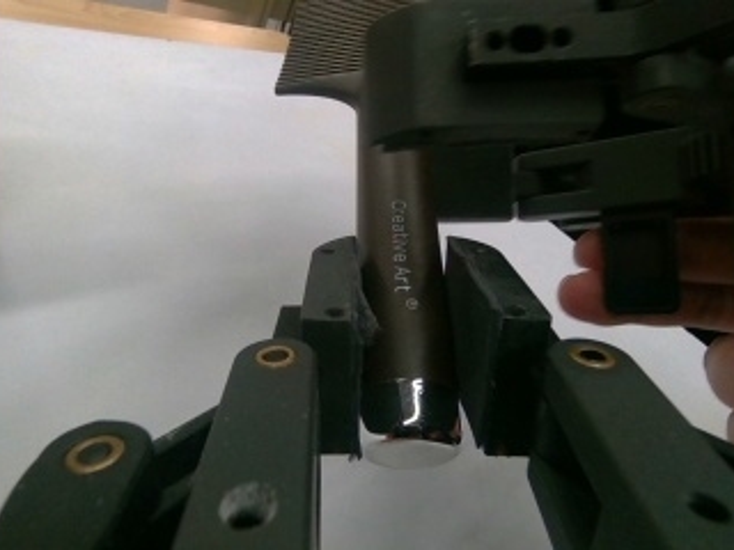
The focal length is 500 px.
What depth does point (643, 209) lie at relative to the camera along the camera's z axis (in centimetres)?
14.1

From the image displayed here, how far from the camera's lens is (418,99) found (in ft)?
0.23

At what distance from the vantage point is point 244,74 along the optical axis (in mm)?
360

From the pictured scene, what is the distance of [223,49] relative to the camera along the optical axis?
0.38 metres

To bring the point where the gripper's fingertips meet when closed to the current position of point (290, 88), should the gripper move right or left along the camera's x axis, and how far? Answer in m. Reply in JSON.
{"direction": "left", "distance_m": 0.030}

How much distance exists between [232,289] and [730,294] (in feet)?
0.55

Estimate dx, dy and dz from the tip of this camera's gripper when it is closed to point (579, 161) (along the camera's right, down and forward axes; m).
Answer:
(0.050, -0.032, 0.022)

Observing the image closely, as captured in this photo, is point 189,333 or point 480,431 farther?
point 189,333

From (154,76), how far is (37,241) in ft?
0.55

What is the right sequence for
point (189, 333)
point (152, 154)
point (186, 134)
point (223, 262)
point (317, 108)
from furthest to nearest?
1. point (317, 108)
2. point (186, 134)
3. point (152, 154)
4. point (223, 262)
5. point (189, 333)

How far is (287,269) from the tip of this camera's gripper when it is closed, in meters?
0.12

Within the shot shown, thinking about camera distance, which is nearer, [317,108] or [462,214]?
[462,214]

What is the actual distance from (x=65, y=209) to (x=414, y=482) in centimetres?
17.0

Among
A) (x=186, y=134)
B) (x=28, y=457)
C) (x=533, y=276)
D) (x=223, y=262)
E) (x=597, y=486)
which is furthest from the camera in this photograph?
(x=533, y=276)

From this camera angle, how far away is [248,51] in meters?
0.40

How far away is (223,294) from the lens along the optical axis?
19.9 centimetres

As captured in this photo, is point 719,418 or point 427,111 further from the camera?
point 719,418

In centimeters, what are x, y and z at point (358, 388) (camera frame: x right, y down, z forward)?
(-0.1, 1.8, 8.0)

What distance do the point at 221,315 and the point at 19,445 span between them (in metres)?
0.08

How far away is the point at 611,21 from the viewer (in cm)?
6.9

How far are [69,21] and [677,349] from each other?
0.48m

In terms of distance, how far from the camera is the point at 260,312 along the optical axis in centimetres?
20.0

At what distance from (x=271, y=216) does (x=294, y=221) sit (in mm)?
12

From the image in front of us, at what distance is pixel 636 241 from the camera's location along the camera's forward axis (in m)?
0.14

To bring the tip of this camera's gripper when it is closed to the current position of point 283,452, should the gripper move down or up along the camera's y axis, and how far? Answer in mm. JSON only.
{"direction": "down", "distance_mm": 17}

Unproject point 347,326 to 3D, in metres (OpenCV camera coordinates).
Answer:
(-0.003, 0.008, 0.076)

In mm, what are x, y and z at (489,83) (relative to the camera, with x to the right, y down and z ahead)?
(17, -27, 71)
